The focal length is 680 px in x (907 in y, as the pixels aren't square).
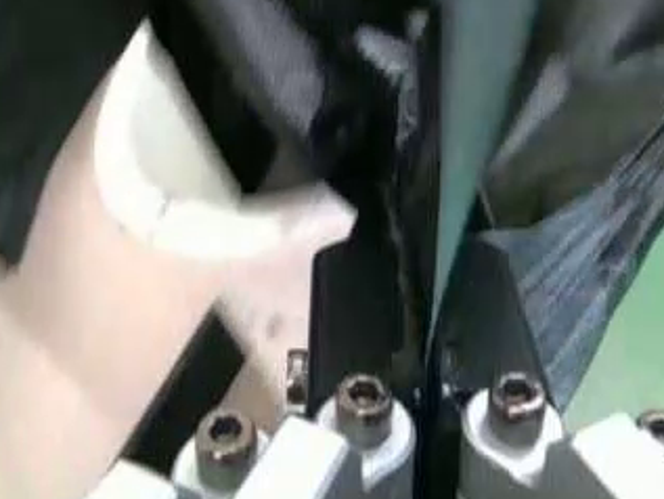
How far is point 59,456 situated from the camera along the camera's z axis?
0.461 metres

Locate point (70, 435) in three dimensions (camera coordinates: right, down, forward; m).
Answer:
(-0.177, 0.094, 0.465)

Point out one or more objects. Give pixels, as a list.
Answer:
- bag (614, 223)

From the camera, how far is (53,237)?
446 mm

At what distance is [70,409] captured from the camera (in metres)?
0.463

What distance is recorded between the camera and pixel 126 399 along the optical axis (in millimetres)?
496

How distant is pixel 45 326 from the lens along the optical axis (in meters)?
0.446

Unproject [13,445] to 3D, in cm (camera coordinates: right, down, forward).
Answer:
(-20.2, 9.3, 43.6)

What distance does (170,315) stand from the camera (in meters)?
0.521

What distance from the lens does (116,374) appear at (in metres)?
0.488

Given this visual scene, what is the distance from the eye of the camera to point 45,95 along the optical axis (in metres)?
0.402
